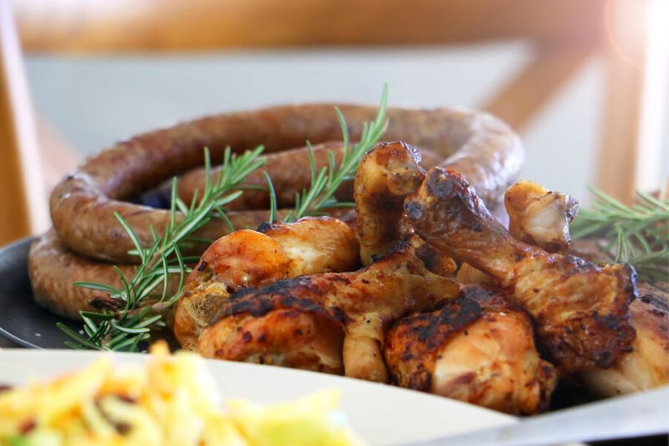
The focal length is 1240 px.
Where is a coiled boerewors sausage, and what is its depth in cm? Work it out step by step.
Position in the image: (247, 131)
Endpoints: (50, 202), (505, 125)
Apparent span = √((505 − 50)² + (202 − 125)²) = 461 px
Real span ≈ 21.0 cm
Depth = focal length × real span / apparent span = 1240 × 21.0 / 461 = 56.5 cm
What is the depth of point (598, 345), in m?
0.356
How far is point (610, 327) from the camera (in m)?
0.355
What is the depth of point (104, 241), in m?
0.488
